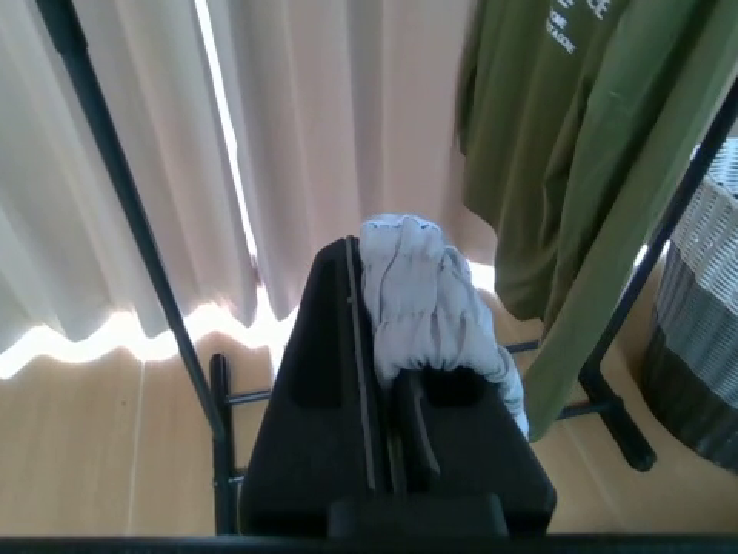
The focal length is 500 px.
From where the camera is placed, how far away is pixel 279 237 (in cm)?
98.9

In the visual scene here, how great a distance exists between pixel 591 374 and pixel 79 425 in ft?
3.434

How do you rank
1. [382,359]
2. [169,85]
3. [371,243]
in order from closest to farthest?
[382,359] → [371,243] → [169,85]

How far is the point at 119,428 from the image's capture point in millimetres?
1003

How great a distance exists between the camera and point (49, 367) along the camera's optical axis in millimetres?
1093

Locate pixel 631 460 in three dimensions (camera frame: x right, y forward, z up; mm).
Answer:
(453, 918, -320)

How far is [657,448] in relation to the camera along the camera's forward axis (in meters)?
0.940

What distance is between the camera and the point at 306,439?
82mm

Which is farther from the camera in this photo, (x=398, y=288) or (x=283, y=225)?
(x=283, y=225)

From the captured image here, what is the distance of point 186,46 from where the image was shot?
2.277 feet

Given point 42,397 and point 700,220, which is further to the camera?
point 42,397

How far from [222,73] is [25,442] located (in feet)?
2.775

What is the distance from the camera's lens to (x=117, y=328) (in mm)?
1114

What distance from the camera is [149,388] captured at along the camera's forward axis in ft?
3.492

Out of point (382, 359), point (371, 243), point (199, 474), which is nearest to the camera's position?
point (382, 359)

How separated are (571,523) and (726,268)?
0.461 metres

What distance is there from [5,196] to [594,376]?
1.127 m

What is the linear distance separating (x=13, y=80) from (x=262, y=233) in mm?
455

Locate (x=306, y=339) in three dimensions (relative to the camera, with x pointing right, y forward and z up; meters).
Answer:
(-0.013, 0.100, -0.012)

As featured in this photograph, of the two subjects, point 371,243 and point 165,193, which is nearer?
point 371,243

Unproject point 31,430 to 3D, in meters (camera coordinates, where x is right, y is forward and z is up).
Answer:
(-0.706, 0.997, -0.320)

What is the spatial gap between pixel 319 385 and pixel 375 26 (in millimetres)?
757

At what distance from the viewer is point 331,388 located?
90mm
